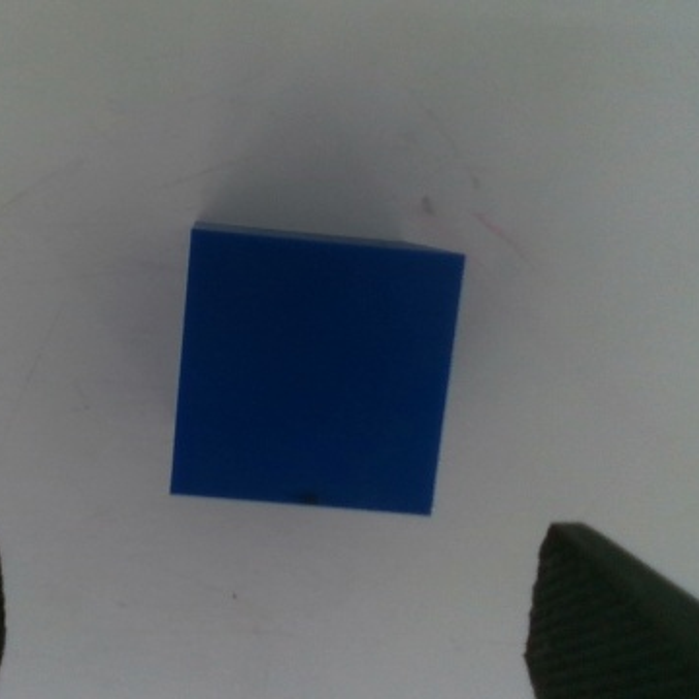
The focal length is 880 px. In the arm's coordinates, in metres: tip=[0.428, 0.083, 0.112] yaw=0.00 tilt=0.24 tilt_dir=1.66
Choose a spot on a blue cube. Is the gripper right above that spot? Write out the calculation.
Blue cube: at (317, 369)
Going straight down, the gripper lands at: (262, 480)
Error right in the image ≈ 0.010 m
Error up in the image ≈ 0.021 m
Image right, in the arm's axes = (cos(yaw), sin(yaw)) = (cos(0.00), sin(0.00)) = (1.000, 0.000)
Image up, in the arm's axes = (-sin(yaw), cos(yaw)) = (0.000, 1.000)
Move = error right × image right + error up × image up = 0.010 × (1.000, 0.000) + 0.021 × (0.000, 1.000) = (0.010, 0.021) m
New position = tip + move = (0.428, 0.083) + (0.010, 0.021) = (0.438, 0.104) m
Distance to move = √(0.010² + 0.021²) = 0.023 m
Lined up (within 0.02 m)? 0.023 ≥ 0.02, so no
